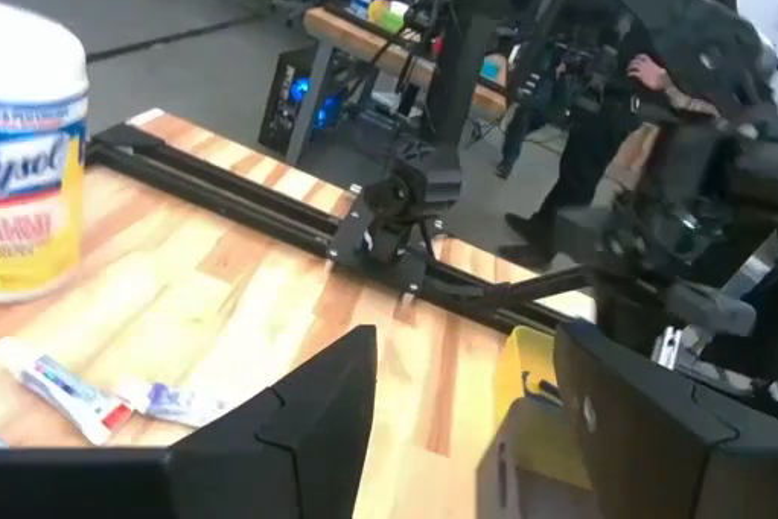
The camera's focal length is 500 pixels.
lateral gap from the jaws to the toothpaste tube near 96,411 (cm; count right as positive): -25.0
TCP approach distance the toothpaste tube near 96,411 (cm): 19.6
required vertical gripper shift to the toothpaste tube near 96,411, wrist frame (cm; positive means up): -17.6
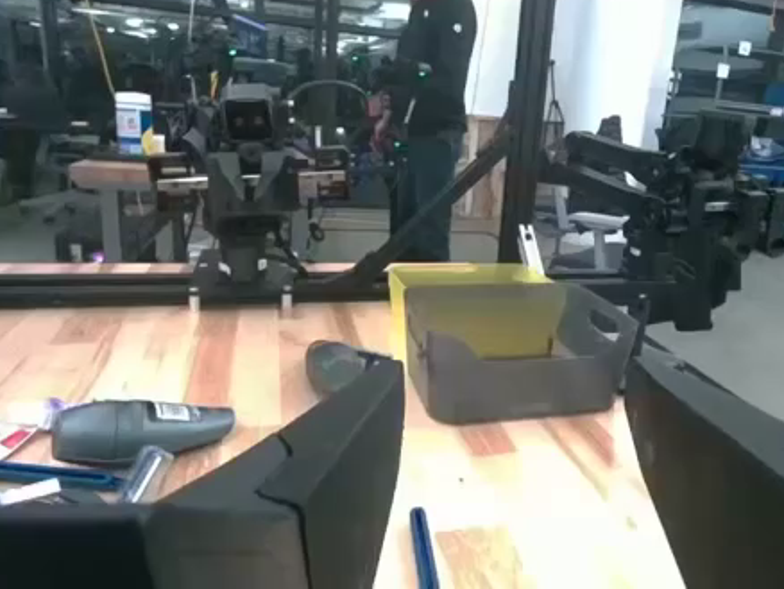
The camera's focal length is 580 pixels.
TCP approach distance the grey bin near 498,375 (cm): 33.5
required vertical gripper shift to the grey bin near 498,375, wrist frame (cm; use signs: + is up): -19.3
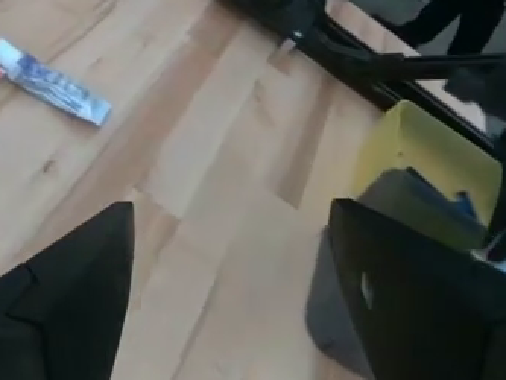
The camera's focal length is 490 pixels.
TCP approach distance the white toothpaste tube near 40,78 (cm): 26.7
